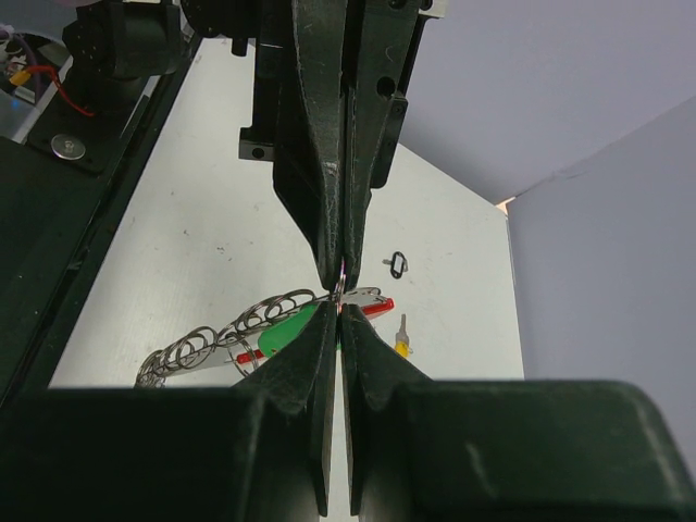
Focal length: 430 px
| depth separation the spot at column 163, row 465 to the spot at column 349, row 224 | 5in |
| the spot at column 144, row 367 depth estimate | 16in |
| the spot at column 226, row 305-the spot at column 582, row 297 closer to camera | the spot at column 226, row 305 |
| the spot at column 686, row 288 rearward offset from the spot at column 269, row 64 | 18in |
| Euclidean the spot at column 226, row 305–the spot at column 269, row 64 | 13in |
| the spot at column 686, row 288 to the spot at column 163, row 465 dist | 31in |
